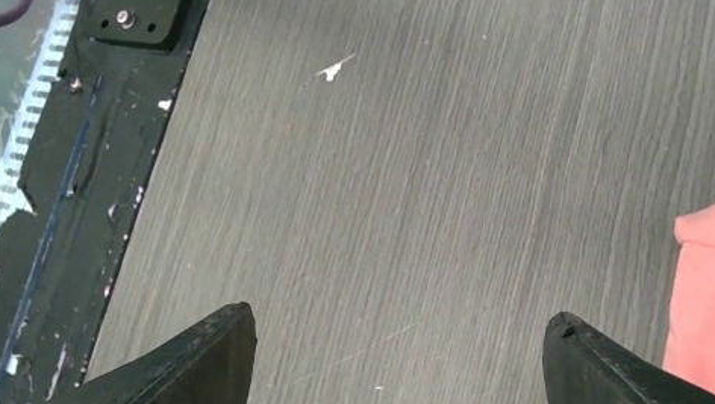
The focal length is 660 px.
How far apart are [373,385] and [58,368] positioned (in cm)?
19.7

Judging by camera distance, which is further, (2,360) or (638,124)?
(2,360)

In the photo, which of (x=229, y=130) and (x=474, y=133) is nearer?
(x=474, y=133)

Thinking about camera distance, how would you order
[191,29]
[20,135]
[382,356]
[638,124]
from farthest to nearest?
[20,135], [191,29], [382,356], [638,124]

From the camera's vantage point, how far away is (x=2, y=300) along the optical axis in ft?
1.344

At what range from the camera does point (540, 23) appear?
0.309m

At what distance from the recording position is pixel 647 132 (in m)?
0.273

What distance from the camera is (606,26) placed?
0.967ft

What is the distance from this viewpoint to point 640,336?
25.1cm

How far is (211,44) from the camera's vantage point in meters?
0.398

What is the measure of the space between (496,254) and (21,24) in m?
0.377

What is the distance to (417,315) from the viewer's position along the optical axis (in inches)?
11.63

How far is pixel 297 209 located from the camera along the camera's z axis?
13.40 inches

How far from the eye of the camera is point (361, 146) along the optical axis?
33.4cm

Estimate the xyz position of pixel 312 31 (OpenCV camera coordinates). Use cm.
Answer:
(-2.3, -9.3, 36.8)

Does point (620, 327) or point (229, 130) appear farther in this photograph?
point (229, 130)

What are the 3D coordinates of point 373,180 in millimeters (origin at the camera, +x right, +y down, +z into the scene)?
(9, -10, 326)

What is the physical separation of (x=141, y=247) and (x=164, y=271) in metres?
0.023

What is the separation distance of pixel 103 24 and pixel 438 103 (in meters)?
0.235

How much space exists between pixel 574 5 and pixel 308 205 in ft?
0.527

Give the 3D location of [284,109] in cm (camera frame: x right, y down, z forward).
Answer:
(-3.8, -4.9, 36.2)

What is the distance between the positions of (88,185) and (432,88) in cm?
22.1

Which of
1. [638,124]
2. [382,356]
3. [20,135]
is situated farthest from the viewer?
[20,135]
